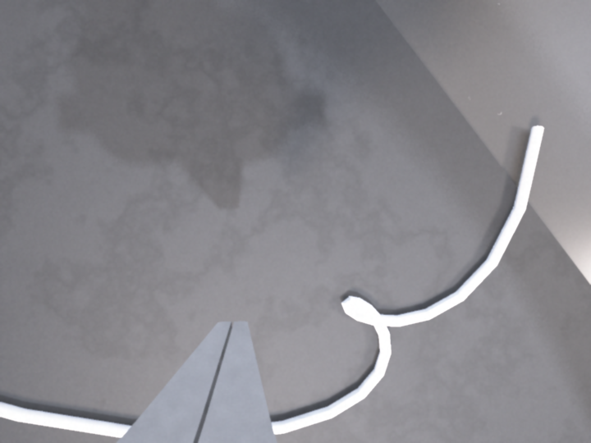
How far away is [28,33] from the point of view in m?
0.183

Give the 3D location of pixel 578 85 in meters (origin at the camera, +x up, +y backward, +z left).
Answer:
(0.081, -0.202, -0.169)

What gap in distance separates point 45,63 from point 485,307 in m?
0.280

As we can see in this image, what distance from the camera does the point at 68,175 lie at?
0.599 feet

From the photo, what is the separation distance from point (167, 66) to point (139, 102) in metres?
0.025

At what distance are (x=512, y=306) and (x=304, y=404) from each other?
131mm

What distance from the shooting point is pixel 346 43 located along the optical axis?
19.3cm

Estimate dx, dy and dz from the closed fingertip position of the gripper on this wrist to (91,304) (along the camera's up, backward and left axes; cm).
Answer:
(-0.7, -5.9, 8.7)

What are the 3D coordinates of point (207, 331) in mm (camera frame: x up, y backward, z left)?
(-60, -185, 48)

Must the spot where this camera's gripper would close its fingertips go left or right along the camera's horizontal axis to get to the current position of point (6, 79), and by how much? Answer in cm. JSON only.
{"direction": "left", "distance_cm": 13.3}

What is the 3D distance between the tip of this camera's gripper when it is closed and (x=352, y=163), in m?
0.113

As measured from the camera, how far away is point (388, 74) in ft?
0.636

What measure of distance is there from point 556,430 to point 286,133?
0.758ft

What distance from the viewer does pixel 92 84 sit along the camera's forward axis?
0.184 m

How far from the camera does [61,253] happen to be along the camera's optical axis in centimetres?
18.2

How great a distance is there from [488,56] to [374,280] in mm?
148

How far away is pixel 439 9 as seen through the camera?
198 millimetres

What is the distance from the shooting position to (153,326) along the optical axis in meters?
0.184

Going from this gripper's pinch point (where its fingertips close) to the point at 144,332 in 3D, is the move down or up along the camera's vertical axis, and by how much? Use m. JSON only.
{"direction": "down", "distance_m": 0.022}

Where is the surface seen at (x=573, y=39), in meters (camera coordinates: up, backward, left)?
(0.109, -0.203, -0.167)

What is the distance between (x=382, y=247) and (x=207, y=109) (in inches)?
4.91

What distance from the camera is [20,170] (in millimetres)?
181
